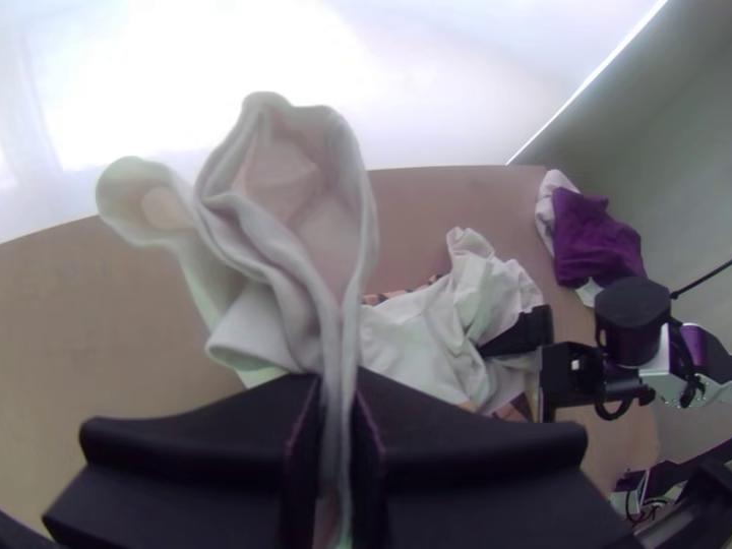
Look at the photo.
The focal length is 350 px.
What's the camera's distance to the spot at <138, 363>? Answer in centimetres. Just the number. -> 25.3
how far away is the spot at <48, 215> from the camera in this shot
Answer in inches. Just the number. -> 18.1
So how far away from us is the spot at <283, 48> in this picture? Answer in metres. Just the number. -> 0.455
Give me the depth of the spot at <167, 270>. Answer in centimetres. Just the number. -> 29.8
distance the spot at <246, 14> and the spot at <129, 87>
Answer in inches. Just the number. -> 8.0
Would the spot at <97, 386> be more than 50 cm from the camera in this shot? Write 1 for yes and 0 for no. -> 0
